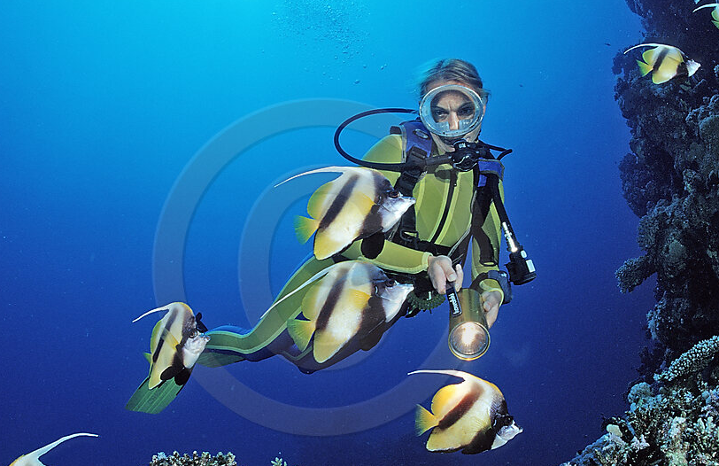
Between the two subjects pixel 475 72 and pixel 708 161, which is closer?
pixel 475 72

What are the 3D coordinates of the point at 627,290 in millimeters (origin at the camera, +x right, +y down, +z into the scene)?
(3987, 874, 7568)

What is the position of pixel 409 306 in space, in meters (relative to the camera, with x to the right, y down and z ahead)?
(0.37, 0.57, 3.70)

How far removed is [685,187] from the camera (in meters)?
7.10

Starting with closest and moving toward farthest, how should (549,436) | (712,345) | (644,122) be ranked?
(712,345)
(644,122)
(549,436)

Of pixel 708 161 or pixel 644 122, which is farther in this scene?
pixel 644 122

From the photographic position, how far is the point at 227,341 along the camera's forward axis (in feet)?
14.6

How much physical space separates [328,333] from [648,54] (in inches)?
156

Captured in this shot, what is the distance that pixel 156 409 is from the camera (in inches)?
137

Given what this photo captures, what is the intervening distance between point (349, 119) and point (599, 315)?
39873mm

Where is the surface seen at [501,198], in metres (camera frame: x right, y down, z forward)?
(1.03, -0.25, 3.67)

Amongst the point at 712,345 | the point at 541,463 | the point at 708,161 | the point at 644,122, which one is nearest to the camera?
the point at 712,345

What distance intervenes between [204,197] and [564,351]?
111 ft

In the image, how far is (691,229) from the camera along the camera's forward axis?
22.1ft

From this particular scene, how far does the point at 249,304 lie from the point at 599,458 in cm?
3378

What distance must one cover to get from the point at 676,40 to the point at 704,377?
6494mm

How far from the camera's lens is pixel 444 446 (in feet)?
6.93

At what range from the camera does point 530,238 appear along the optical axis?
153 ft

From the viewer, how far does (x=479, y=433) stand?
2.07 m

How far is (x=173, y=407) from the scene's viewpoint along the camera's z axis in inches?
1571

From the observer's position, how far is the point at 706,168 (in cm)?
665

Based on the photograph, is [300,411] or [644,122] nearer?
[644,122]

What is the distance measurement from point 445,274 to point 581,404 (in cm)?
3160
